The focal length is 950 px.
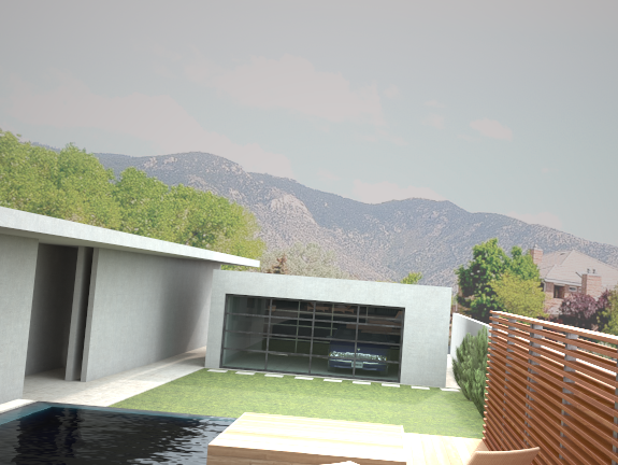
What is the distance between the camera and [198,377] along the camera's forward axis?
80.2 ft

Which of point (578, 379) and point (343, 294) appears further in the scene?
point (343, 294)

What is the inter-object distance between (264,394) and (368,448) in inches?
462

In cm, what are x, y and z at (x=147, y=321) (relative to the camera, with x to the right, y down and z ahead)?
(-442, 243, 2638)

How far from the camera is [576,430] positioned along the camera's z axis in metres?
6.82

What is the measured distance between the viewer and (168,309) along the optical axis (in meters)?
28.7

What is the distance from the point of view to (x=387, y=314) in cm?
2696

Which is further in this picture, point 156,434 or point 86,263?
point 86,263

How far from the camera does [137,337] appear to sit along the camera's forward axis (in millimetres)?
25372

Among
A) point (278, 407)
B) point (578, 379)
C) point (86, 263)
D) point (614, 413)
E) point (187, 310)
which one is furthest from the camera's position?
point (187, 310)

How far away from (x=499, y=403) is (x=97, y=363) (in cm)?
1288

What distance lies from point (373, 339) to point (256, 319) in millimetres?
3384

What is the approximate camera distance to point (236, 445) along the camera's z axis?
9785 mm

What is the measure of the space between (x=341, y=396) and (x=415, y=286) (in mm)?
5433

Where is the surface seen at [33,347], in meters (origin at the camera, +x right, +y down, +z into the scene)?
(-6.30, 2.62, 22.10)

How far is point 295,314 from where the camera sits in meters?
27.2

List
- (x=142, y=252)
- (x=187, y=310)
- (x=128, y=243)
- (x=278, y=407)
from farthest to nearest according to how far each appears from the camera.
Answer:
(x=187, y=310)
(x=142, y=252)
(x=278, y=407)
(x=128, y=243)

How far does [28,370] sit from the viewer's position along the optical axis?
71.8 feet

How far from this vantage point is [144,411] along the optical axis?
13.3m

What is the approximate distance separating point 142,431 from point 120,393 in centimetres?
832

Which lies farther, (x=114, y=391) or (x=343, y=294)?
(x=343, y=294)

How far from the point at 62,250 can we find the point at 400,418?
9508 mm

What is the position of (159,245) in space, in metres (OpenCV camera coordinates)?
(-3.25, 0.29, 20.81)
